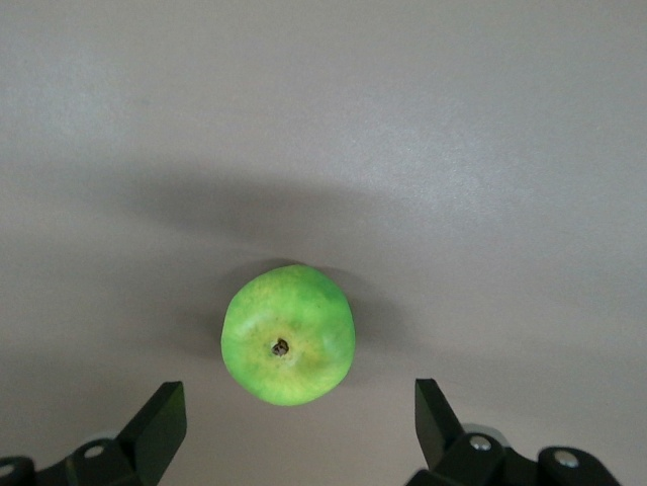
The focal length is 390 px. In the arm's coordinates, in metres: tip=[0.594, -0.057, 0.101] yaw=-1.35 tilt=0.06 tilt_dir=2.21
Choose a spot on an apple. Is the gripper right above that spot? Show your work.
Apple: at (288, 329)
Going straight down, the gripper lands at: (307, 354)
Error right in the picture: about -0.009 m
Error up in the picture: about 0.012 m
Picture right, in the arm's axes = (cos(yaw), sin(yaw)) = (cos(-1.35), sin(-1.35)) = (0.219, -0.976)
Picture up, in the arm's axes = (-sin(yaw), cos(yaw)) = (0.976, 0.219)
Move = error right * picture right + error up * picture up = -0.009 * (0.219, -0.976) + 0.012 * (0.976, 0.219) = (0.010, 0.011) m
New position = tip + move = (0.594, -0.057) + (0.010, 0.011) = (0.604, -0.046) m
Distance to move = sqrt(0.010^2 + 0.011^2) = 0.015 m
Lined up (within 0.02 m)? 0.015 < 0.02, so yes
